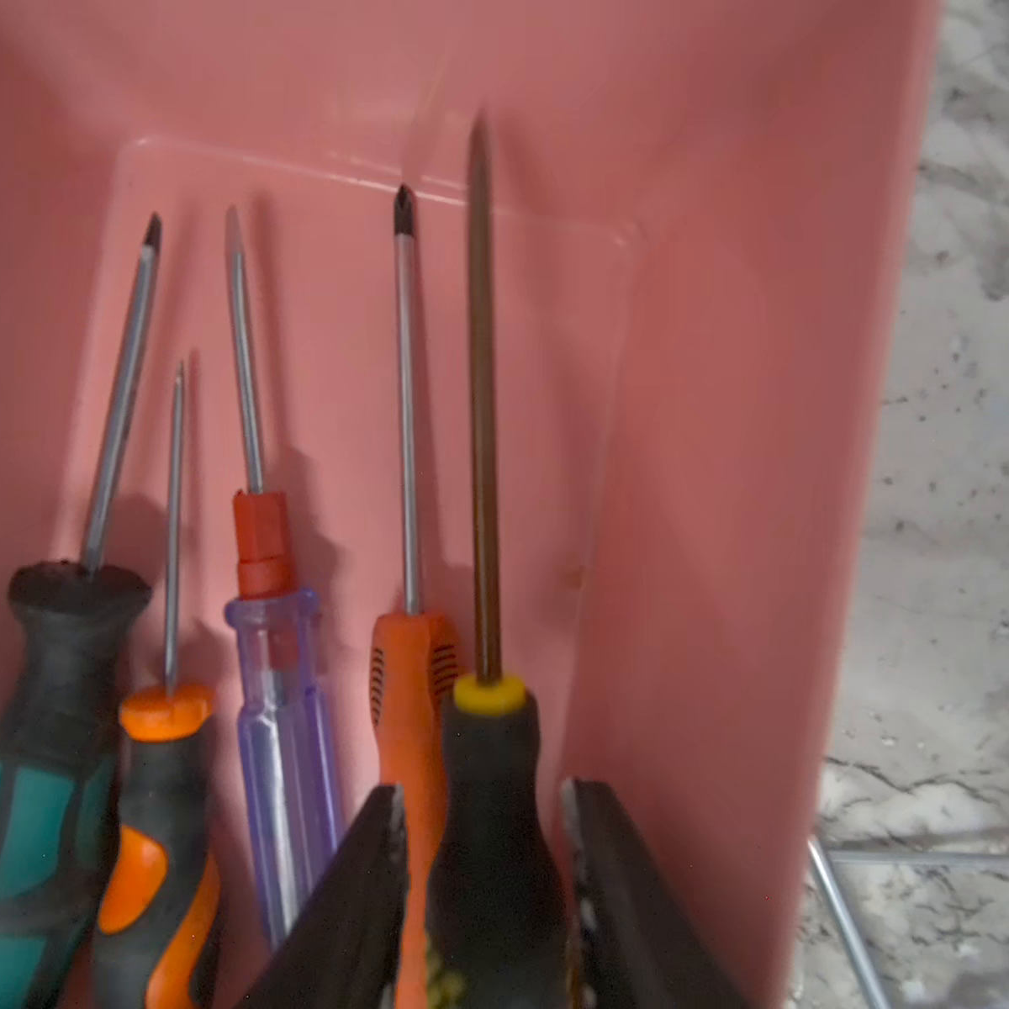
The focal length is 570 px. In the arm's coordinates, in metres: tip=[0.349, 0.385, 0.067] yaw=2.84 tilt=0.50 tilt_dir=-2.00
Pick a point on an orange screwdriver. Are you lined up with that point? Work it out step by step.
Orange screwdriver: pixel (413, 639)
Going straight down, the gripper lands at: (463, 722)
Error right in the image ≈ -0.013 m
Error up in the image ≈ 0.024 m
Image right, in the arm's axes = (cos(yaw), sin(yaw)) = (cos(2.84), sin(2.84)) = (-0.955, 0.297)
Image up, in the arm's axes = (-sin(yaw), cos(yaw)) = (-0.297, -0.955)
Move = error right · image right + error up · image up = -0.013 · (-0.955, 0.297) + 0.024 · (-0.297, -0.955) = (0.005, -0.027) m
Target = tip + move = (0.349, 0.385) + (0.005, -0.027) = (0.354, 0.358) m
Length of the move = √(0.005² + (-0.027)²) = 0.027 m
Lined up (within 0.02 m)? 0.027 ≥ 0.02, so no
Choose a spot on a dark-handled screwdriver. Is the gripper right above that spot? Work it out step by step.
Dark-handled screwdriver: pixel (31, 863)
Going straight down, the gripper lands at: (463, 722)
Error right in the image ≈ -0.090 m
Error up in the image ≈ -0.018 m
Image right, in the arm's axes = (cos(yaw), sin(yaw)) = (cos(2.84), sin(2.84)) = (-0.955, 0.297)
Image up, in the arm's axes = (-sin(yaw), cos(yaw)) = (-0.297, -0.955)
Move = error right · image right + error up · image up = -0.090 · (-0.955, 0.297) + (-0.018) · (-0.297, -0.955) = (0.091, -0.010) m
Target = tip + move = (0.349, 0.385) + (0.091, -0.010) = (0.440, 0.375) m
Length of the move = √(0.091² + (-0.010)²) = 0.092 m
Lined up (within 0.02 m)? 0.092 ≥ 0.02, so no
